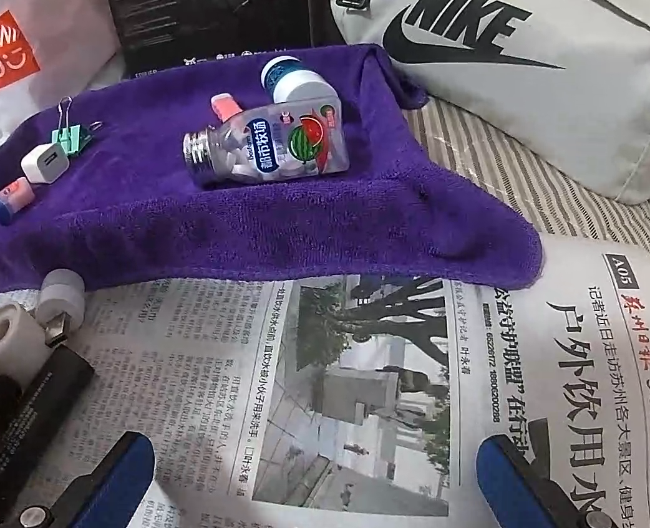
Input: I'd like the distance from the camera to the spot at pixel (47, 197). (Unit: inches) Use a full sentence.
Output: The camera is separated from the spot at pixel (47, 197) by 8.7 inches.
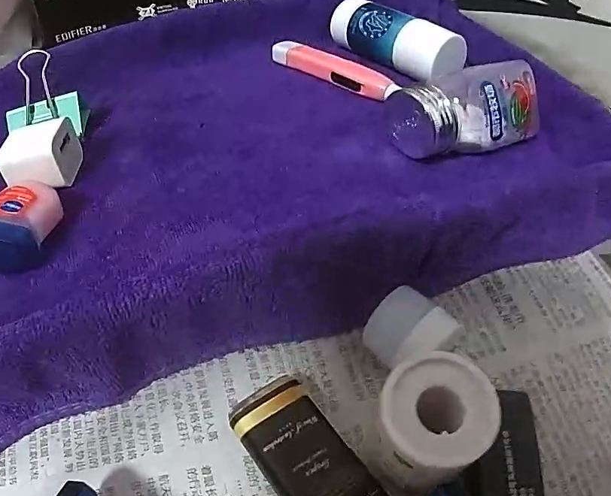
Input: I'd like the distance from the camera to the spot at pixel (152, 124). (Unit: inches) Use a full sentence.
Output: The camera is separated from the spot at pixel (152, 124) by 8.4 inches.
